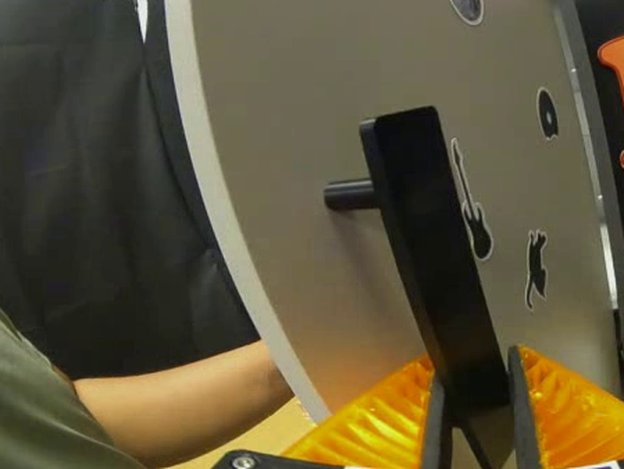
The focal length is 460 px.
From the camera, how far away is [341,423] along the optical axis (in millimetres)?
87

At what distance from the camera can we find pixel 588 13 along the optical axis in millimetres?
445

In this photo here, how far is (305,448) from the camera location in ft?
0.265

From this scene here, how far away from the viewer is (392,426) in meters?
0.085

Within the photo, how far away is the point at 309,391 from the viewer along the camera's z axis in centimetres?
9.2

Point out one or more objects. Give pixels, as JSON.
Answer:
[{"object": "cabinet door", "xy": [316, 56]}]

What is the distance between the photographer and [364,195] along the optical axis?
3.50 inches
